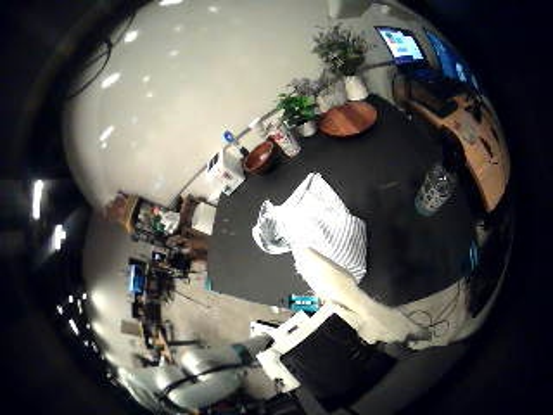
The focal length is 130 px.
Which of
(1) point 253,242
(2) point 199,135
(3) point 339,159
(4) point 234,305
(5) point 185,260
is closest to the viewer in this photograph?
(3) point 339,159

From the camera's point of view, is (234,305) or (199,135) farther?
(234,305)

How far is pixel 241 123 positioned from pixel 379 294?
3.358 feet

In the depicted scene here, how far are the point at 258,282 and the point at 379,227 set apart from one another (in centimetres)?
43.4

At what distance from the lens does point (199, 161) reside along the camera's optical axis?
1.008 metres

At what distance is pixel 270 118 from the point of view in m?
0.715

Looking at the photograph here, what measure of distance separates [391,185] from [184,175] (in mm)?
1539

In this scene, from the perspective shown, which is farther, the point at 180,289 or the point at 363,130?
the point at 180,289

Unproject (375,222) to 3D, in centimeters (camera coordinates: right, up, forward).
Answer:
(27.3, -4.6, 29.6)

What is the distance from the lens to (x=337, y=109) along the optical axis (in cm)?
50.4

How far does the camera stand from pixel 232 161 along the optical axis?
0.786m

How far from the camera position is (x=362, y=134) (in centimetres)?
42.1

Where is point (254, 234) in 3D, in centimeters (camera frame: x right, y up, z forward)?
(-7.7, -11.5, 50.6)

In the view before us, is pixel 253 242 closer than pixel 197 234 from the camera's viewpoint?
Yes

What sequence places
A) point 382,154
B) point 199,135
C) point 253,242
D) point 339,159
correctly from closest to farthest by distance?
point 382,154 < point 339,159 < point 253,242 < point 199,135

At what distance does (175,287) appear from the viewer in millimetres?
2577

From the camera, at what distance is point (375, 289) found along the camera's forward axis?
0.748 feet

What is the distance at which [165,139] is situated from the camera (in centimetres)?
76.4

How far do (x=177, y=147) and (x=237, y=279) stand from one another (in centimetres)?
107.6

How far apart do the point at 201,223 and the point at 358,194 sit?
1.222m

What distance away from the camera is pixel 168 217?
3.599 feet

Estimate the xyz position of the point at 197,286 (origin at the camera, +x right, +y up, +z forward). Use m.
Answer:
(-1.462, -1.547, 2.012)

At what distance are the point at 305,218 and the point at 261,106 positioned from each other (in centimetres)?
70.0
